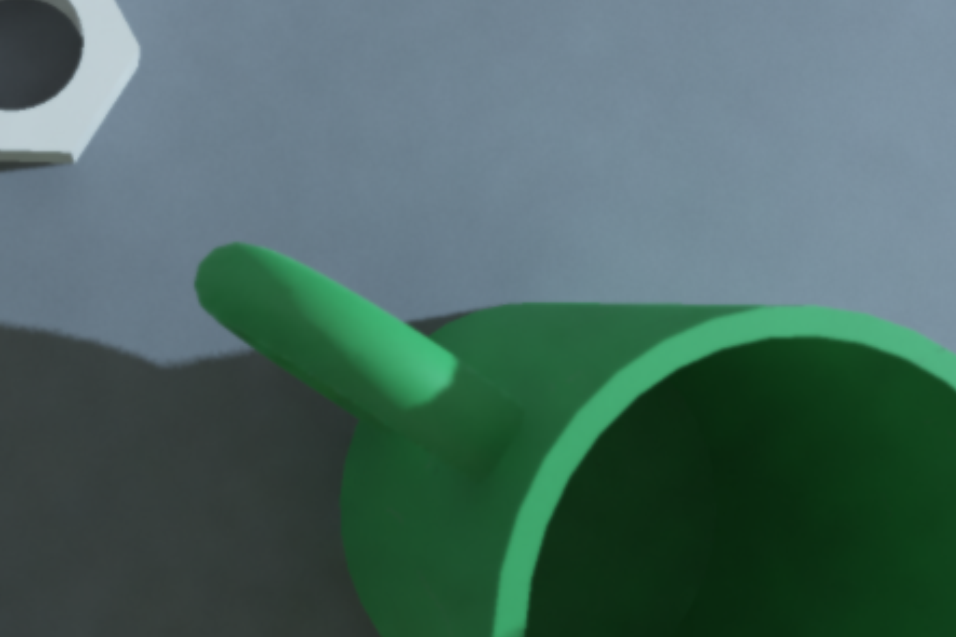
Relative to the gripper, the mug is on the right.
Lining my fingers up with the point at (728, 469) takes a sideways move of 5 cm right.
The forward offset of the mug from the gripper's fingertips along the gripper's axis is 7 cm.
